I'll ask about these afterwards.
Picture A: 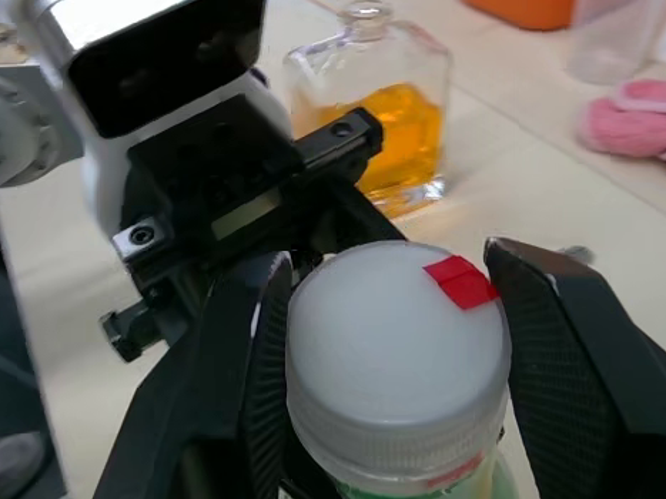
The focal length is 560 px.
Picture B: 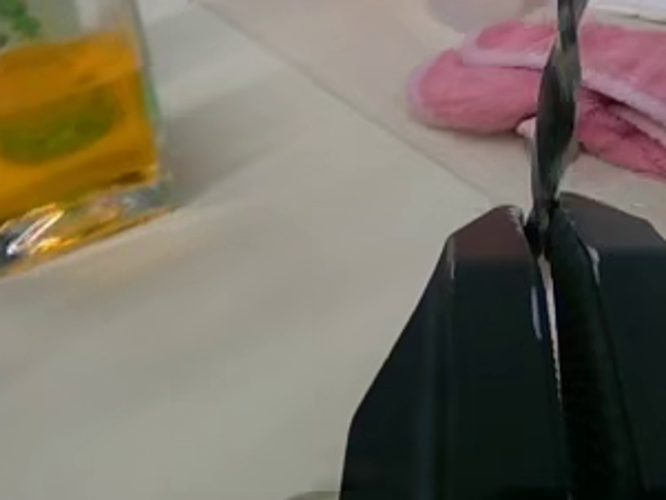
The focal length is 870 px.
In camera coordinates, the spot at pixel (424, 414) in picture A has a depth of 76 millimeters.
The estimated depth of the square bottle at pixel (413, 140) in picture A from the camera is 350 millimeters.
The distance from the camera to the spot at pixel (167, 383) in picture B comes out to 331 millimeters.
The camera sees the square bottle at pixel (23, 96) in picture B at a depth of 337 millimeters.
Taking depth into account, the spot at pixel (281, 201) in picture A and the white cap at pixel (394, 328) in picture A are 65 millimeters apart.
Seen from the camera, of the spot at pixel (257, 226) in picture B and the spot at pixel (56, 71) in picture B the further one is the spot at pixel (257, 226) in picture B.
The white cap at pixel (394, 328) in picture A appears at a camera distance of 85 millimeters.
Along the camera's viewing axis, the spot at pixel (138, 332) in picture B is 351 millimeters out.
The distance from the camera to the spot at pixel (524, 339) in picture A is 86 millimeters.
